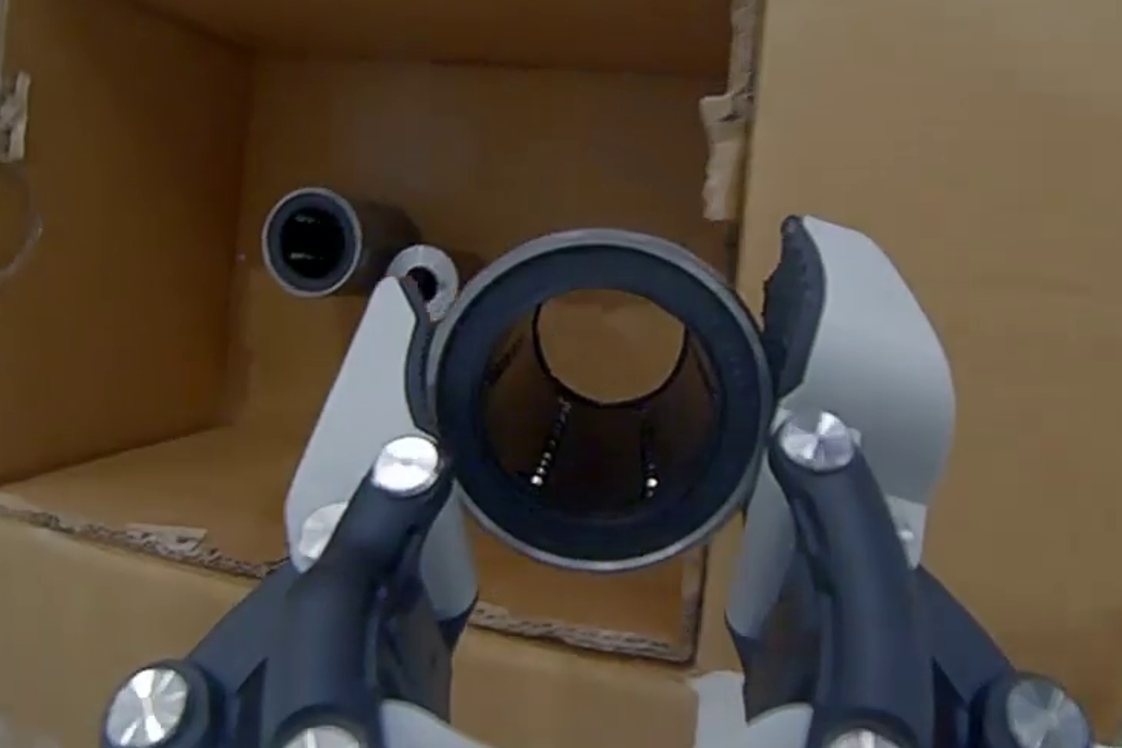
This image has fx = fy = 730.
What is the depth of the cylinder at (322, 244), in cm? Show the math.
Physical size ~ 5.8 cm
Endpoints: (264, 229), (388, 262)
Size in pixels = sqrt((388 - 264)**2 + (262 - 229)**2) = 128 px
Depth = focal length * physical size / size in pixels = 730 * 5.8 / 128 = 33.1 cm
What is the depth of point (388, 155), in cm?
40.5
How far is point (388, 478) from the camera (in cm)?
8.9
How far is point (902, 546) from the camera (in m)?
0.075
